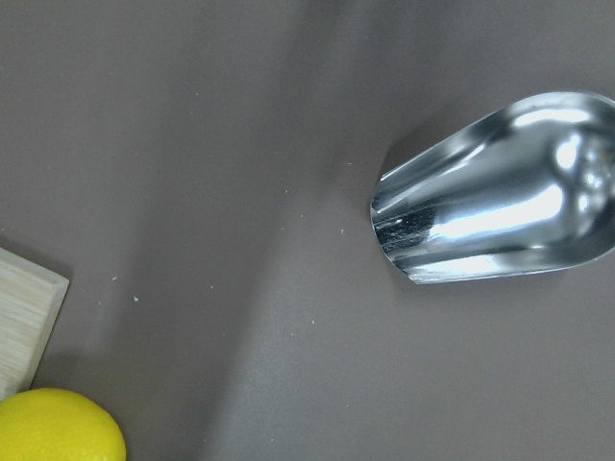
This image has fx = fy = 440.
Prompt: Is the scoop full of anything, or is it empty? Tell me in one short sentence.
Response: The part of the scoop in view is empty.

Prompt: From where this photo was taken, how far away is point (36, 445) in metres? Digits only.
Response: 0.247

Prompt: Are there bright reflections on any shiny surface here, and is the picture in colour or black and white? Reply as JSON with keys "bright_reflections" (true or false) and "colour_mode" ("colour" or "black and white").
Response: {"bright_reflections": true, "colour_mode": "colour"}

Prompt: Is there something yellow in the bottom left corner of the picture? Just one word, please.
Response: Yes

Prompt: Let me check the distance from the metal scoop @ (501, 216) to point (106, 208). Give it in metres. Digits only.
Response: 0.248

